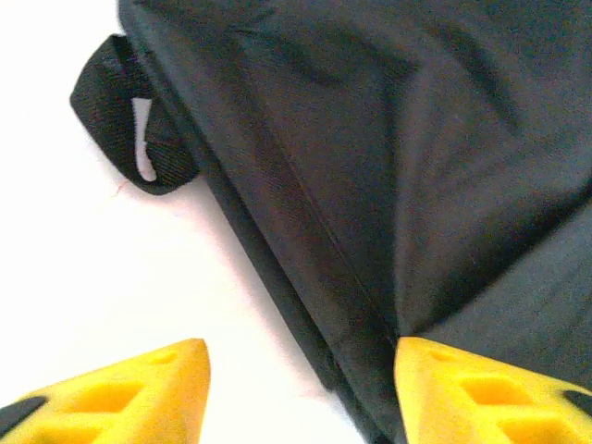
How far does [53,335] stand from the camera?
14.8 centimetres

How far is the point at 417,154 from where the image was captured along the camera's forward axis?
5.94 inches

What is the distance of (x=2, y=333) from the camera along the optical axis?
5.58 inches

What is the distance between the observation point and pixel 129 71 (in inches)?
5.68

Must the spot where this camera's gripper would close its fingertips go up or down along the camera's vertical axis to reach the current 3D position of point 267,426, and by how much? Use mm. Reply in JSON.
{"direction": "down", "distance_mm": 68}

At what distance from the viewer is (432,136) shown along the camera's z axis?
0.501 feet

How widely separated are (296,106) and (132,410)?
0.119 meters

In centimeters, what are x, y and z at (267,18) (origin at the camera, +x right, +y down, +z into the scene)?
(-1.1, -7.9, 14.1)

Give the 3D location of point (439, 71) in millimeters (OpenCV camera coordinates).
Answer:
(60, -63, 152)

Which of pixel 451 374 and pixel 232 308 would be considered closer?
pixel 451 374

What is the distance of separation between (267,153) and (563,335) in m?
0.191

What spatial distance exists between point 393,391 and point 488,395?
3.93 inches

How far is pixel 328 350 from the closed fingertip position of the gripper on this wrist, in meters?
0.075

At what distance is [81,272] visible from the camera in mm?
154

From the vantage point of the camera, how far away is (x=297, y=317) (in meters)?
0.165

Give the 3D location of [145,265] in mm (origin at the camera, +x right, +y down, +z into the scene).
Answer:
(-69, 20, 165)

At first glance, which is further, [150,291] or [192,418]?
[150,291]

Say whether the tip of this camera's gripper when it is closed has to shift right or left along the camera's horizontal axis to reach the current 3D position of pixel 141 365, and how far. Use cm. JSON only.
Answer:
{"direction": "left", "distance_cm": 3.4}

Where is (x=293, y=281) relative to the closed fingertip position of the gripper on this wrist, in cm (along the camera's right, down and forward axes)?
(-0.3, -0.9, 6.1)

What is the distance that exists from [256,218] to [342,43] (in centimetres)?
7.7

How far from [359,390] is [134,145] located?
0.476 ft

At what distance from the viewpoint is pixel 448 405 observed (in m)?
0.062

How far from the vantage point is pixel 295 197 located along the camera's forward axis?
0.149 meters

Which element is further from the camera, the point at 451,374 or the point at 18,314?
the point at 18,314

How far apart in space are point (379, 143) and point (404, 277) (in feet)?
0.187
